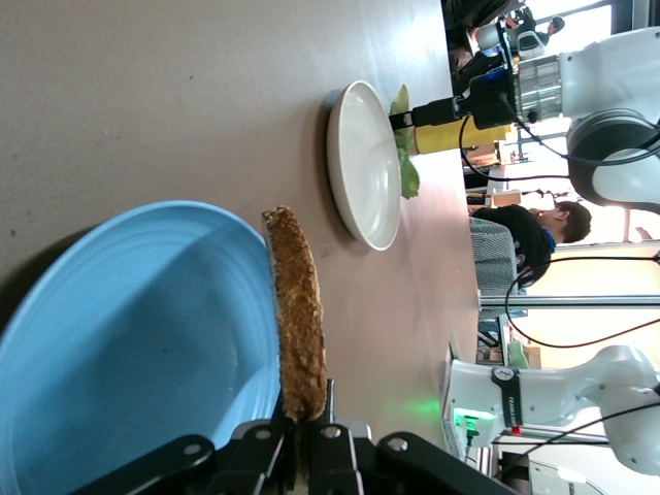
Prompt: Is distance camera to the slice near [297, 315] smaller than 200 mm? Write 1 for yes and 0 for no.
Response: 1

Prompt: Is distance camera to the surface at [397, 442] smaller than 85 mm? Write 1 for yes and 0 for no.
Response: 0

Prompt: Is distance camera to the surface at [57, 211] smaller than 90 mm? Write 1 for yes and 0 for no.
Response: 0

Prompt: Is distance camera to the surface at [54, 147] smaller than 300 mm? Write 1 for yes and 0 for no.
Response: 1

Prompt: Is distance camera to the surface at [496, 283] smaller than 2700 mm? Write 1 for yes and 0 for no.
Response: 1

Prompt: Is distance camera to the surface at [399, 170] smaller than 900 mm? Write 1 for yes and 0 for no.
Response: 1

